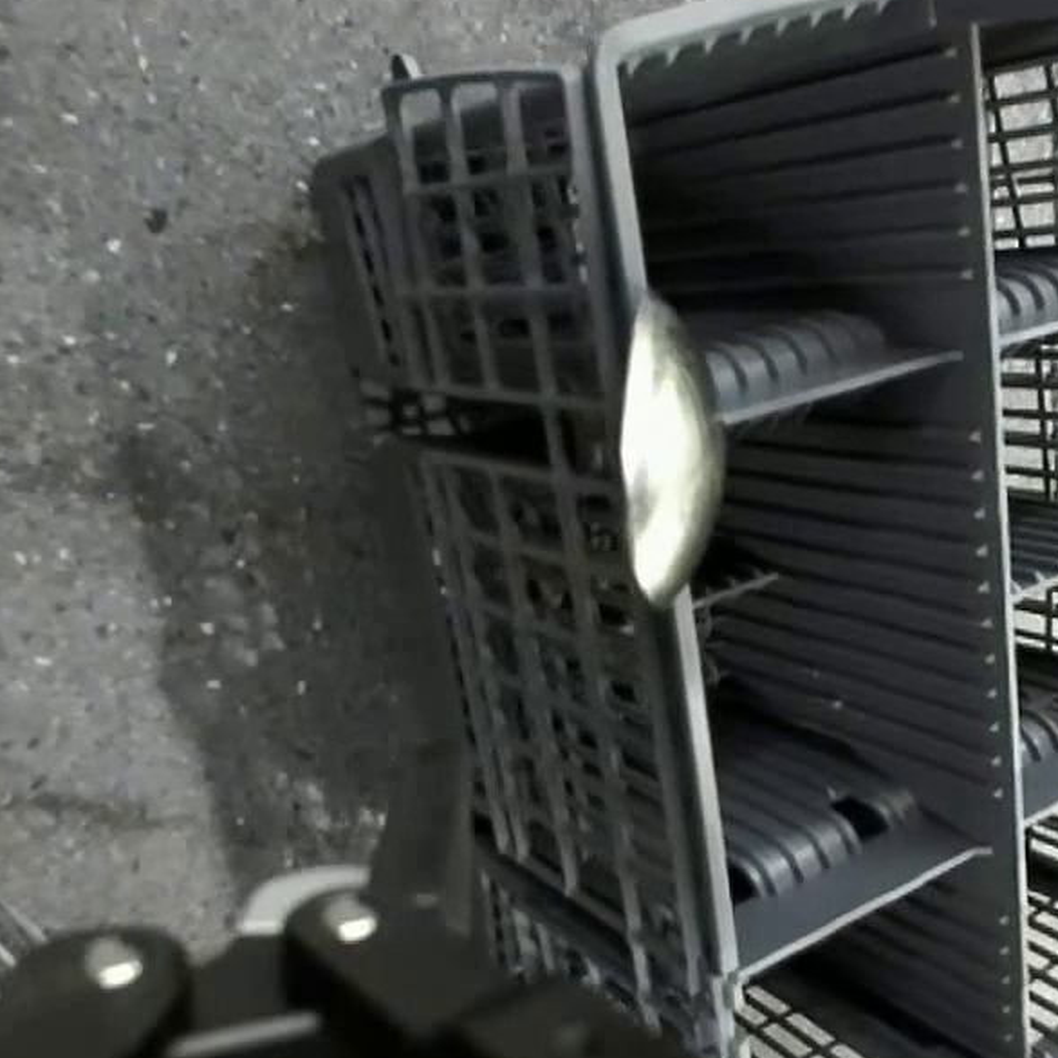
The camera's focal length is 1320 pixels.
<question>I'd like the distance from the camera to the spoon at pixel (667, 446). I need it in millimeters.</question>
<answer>173</answer>
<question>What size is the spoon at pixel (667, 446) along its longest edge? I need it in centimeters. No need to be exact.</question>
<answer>4</answer>
